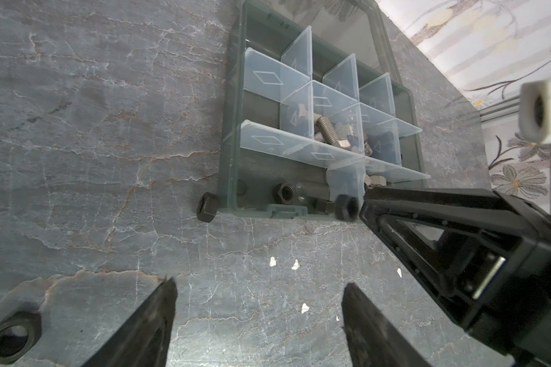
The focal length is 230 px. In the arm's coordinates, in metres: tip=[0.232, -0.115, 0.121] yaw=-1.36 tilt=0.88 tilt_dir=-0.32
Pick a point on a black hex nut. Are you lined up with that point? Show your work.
Black hex nut: at (209, 203)
Going straight down, the gripper lands at: (183, 260)
Offset right in the picture ~ 0.013 m
Offset up in the picture ~ 0.043 m
Picture right, in the arm's axes = (cos(yaw), sin(yaw)) = (cos(-1.36), sin(-1.36)) = (0.209, -0.978)
Picture up, in the arm's axes = (-sin(yaw), cos(yaw)) = (0.978, 0.209)
Move = offset right * picture right + offset up * picture up = 0.013 * (0.209, -0.978) + 0.043 * (0.978, 0.209) = (0.045, -0.004) m
Goal = tip + move = (0.232, -0.115) + (0.045, -0.004) = (0.277, -0.119) m
Length of the move = sqrt(0.045**2 + (-0.004)**2) = 0.045 m
Lined up (within 0.02 m)? 0.045 >= 0.02, so no
